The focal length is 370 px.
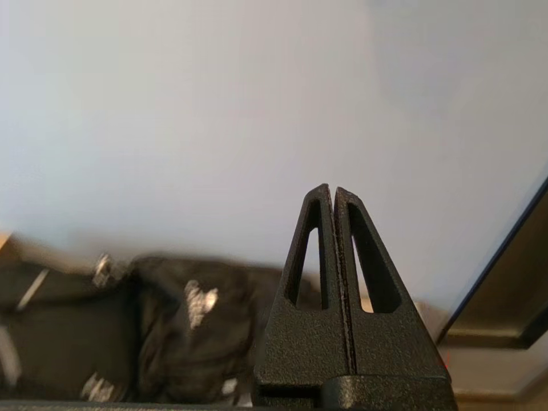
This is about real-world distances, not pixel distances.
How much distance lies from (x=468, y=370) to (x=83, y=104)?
1.29 metres

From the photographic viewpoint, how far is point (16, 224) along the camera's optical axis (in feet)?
2.51

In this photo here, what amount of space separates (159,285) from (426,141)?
0.55 metres

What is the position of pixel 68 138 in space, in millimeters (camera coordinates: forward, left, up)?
(612, 324, 106)

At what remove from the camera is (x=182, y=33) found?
19.13 inches

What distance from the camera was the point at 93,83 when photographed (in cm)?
54.3

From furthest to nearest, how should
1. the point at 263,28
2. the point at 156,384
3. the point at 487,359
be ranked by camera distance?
the point at 487,359, the point at 156,384, the point at 263,28

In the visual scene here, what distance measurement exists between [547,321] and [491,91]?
0.79 meters

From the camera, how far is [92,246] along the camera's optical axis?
0.80 m

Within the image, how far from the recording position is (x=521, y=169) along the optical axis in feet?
1.98

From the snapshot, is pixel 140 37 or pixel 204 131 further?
pixel 204 131

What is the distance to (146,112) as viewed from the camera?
571mm

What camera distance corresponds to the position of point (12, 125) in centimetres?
60.1

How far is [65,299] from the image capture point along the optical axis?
62.5cm

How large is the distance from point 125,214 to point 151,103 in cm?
26.0

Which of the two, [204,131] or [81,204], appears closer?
[204,131]

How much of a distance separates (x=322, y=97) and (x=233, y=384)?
0.51 metres

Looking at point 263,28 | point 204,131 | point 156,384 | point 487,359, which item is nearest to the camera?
point 263,28

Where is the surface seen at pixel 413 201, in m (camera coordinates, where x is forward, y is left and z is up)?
(0.665, -0.258, 0.007)

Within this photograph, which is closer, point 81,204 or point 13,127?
point 13,127

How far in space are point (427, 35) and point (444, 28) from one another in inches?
0.86

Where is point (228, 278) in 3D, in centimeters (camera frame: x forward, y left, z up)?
(75.0, 8.9, -14.6)

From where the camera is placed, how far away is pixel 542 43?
459mm
